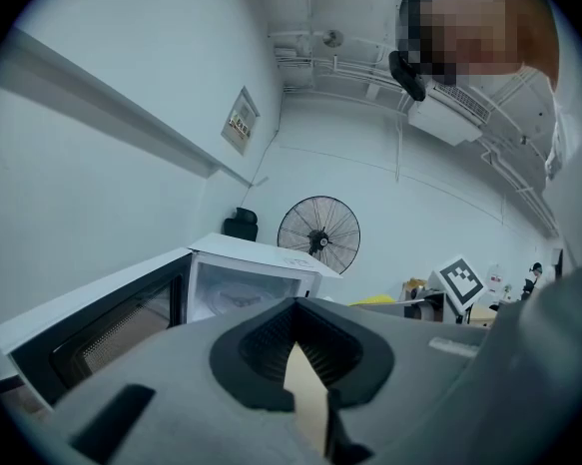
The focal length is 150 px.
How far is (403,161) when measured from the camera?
1.655m

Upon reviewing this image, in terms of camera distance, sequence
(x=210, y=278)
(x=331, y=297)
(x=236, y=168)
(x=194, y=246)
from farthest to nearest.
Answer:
(x=236, y=168)
(x=210, y=278)
(x=331, y=297)
(x=194, y=246)

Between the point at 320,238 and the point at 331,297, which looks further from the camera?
the point at 320,238

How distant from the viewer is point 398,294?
67.04 inches

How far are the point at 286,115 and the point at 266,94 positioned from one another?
54.2cm

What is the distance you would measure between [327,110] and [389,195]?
1.478 m

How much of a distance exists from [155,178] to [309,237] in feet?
4.272

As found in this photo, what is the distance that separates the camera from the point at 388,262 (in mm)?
1711

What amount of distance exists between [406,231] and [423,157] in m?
1.148

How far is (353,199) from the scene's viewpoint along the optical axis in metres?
1.758

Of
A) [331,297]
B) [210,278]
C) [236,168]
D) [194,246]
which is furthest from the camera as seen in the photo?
[236,168]

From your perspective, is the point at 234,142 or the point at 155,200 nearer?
the point at 155,200

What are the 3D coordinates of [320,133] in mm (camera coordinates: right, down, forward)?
(409, -1352, 1797)

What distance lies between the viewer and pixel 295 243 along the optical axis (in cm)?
136.3

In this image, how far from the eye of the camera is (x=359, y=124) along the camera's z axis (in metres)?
1.712

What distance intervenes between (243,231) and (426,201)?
2.442 m

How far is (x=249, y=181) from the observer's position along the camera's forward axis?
5.701ft

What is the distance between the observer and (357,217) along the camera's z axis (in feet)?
5.751

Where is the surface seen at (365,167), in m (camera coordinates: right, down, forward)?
(0.968, -0.841, 1.730)

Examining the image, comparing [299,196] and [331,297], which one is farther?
[299,196]

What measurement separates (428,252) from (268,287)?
2224 mm

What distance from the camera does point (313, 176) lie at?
1821 mm

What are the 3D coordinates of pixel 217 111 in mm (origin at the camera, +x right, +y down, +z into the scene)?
(-562, -915, 878)
